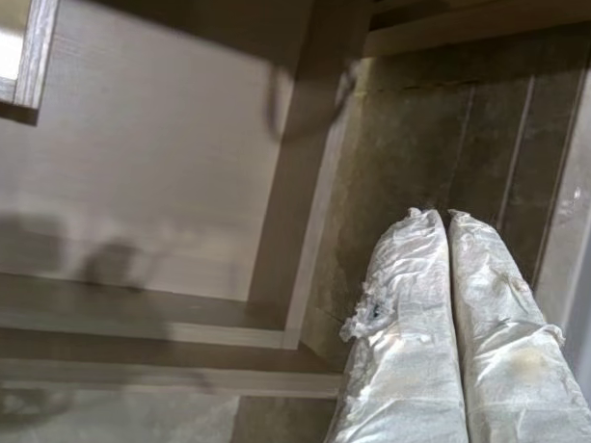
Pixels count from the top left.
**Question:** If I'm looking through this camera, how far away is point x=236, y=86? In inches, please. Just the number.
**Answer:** 24.1

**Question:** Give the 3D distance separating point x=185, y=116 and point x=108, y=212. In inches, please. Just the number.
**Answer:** 4.4

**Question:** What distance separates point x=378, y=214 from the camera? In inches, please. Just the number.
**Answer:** 24.7

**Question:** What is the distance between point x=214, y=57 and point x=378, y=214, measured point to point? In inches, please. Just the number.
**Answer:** 8.5

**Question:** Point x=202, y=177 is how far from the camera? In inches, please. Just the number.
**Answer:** 24.1

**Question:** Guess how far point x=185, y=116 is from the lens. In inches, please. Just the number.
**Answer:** 23.7

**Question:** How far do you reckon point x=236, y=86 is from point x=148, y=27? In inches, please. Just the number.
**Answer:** 3.5

